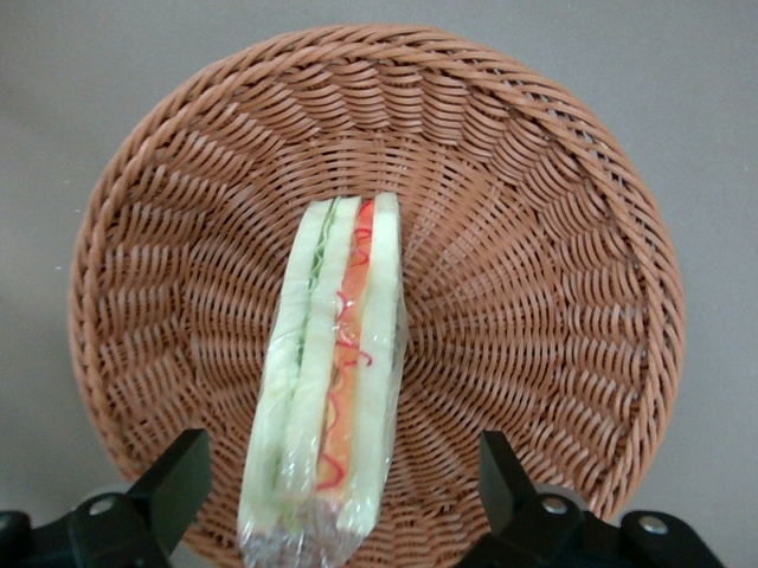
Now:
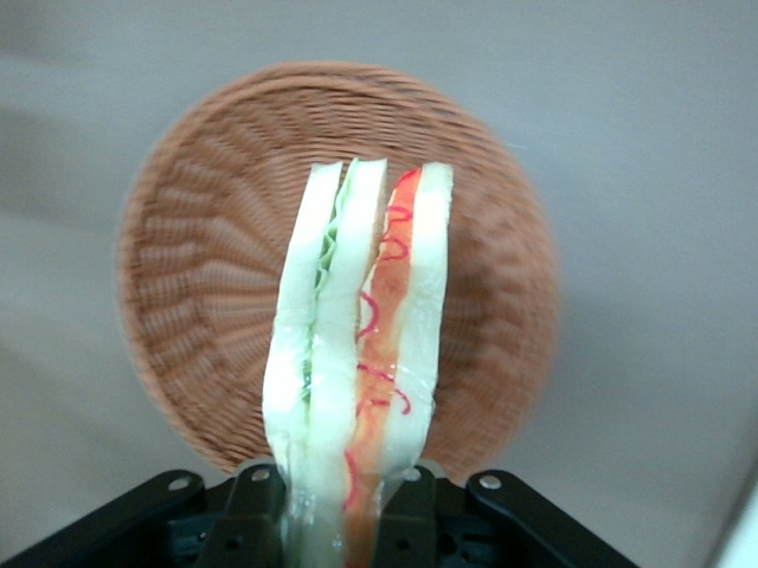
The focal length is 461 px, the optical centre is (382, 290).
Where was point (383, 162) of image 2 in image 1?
moved
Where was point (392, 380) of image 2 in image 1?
moved
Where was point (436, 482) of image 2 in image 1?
on the gripper
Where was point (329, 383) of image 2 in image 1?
moved
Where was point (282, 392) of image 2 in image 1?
moved
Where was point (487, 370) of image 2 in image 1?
hidden
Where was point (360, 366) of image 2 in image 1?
moved
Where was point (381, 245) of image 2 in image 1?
moved
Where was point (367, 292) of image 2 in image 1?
moved
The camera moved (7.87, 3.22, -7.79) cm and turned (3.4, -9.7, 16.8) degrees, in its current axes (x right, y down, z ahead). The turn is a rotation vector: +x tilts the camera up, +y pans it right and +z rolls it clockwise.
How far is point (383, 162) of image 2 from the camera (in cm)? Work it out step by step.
In image 1: it moved, so can't triangulate
Depth: about 14.3 cm
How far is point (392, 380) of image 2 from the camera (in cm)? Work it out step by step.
In image 1: it moved, so can't triangulate
Depth: about 11.5 cm
